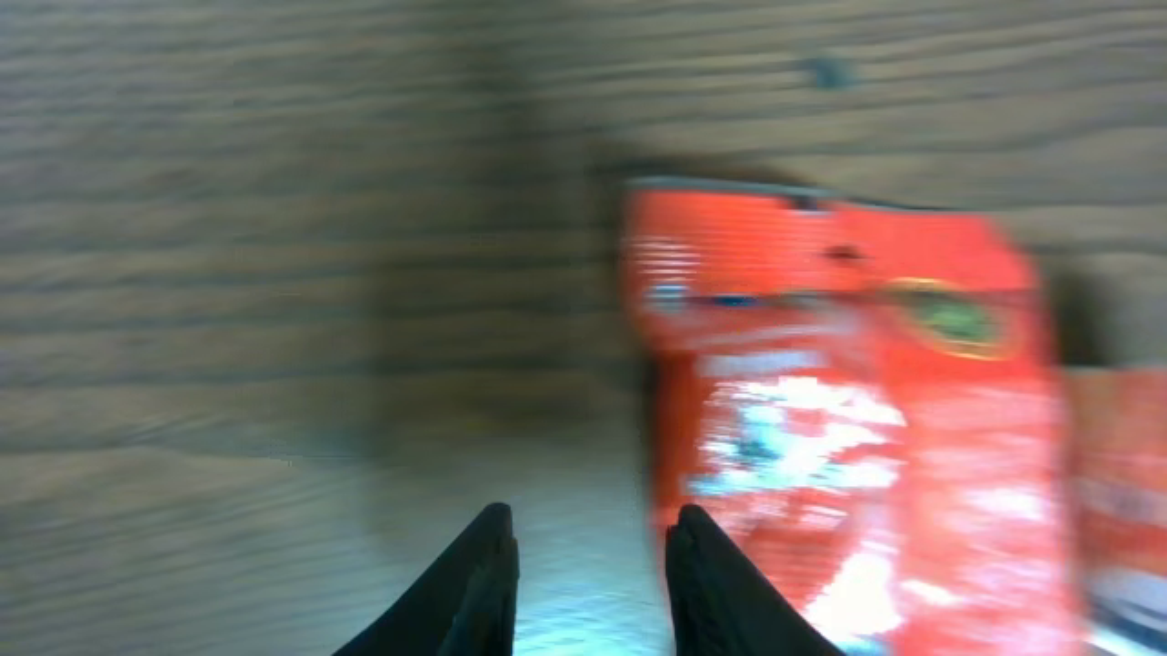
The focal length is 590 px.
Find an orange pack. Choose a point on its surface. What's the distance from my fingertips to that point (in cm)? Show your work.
Where the fingertips would meet: at (582, 537), depth ≈ 9.5 cm
Orange pack: at (841, 321), depth ≈ 14.5 cm
Forward = object depth - fingertip depth = 14.5 - 9.5 = 5.0 cm
Right of the fingertips ≈ 6.3 cm
Down from the fingertips ≈ -3.5 cm
Total distance = sqrt(forward^2 + right^2 + down^2) = sqrt(5.0^2 + 6.3^2 + (-3.5)^2) = 8.8 cm
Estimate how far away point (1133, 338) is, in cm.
18.0
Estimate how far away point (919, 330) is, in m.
0.145
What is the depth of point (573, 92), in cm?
16.5
